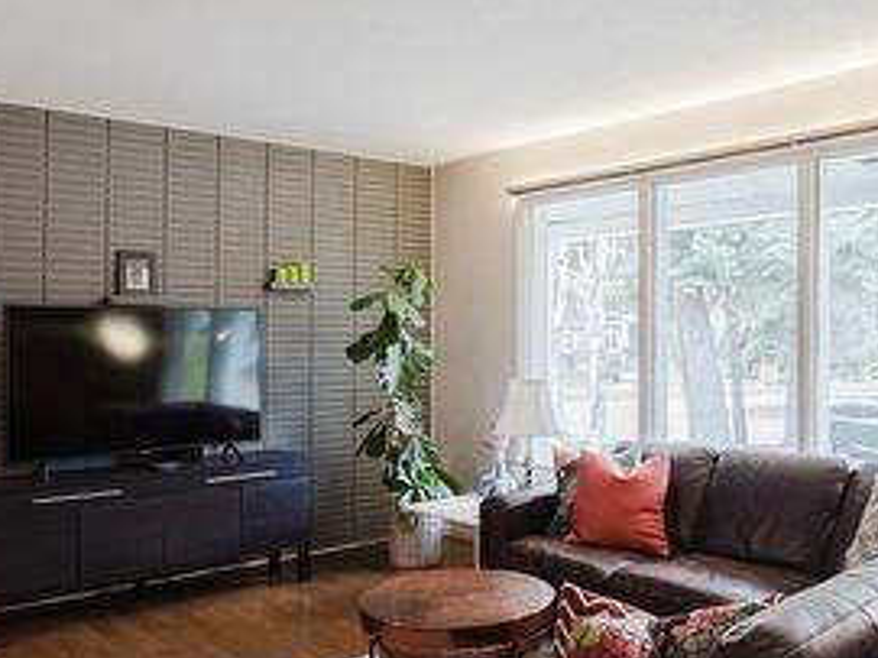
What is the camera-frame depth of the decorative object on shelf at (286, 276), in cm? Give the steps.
Edge pixels: (265, 276), (313, 276)
True span across the line of sight ≈ 29.0 cm
Apparent span = 313 − 265 = 48 px
Focal length ≈ 890 px
Depth = focal length × true span ÷ apparent span = 890 × 29.0 ÷ 48 = 537.7 cm
